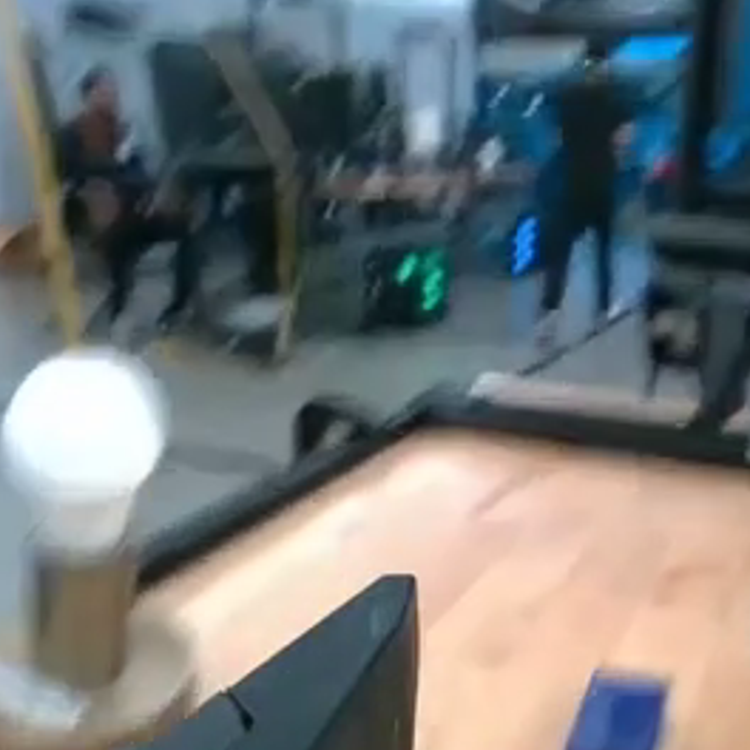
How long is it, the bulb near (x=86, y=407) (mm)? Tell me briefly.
I'd guess 80 mm.
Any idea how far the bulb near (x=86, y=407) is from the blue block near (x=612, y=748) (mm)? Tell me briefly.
It's about 244 mm.
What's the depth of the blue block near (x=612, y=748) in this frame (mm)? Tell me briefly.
The camera is 367 mm from the blue block near (x=612, y=748).
